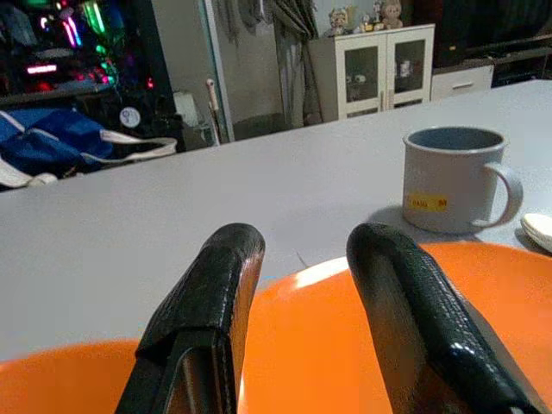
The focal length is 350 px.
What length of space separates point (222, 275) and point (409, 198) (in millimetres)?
290

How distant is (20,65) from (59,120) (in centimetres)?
43.6

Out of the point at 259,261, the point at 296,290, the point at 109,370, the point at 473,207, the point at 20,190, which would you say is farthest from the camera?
the point at 20,190

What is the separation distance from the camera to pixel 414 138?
33.3cm

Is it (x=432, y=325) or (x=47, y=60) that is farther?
(x=47, y=60)

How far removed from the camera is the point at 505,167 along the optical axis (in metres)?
0.269

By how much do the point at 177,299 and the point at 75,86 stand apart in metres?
1.199

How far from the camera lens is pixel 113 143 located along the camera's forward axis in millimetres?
796

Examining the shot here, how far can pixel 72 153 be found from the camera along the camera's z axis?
2.344 ft

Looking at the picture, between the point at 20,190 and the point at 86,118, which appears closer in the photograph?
the point at 20,190

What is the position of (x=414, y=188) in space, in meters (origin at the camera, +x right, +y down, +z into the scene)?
(0.120, -0.016, 0.316)

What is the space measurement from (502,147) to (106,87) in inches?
35.92

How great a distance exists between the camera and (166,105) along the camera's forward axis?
108.6 centimetres

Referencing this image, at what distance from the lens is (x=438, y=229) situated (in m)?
0.314

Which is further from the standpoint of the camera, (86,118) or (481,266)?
(86,118)

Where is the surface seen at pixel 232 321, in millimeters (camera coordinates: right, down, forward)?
(-8, 21, 63)

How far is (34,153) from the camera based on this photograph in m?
0.686

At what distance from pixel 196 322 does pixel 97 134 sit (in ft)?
2.734

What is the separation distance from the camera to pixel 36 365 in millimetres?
153

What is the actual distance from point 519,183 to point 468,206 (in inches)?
1.67

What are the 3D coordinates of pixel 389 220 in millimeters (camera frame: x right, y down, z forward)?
(107, 13, 345)

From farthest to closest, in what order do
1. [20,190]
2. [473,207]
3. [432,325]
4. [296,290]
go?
[20,190] → [473,207] → [296,290] → [432,325]

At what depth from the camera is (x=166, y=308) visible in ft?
0.217
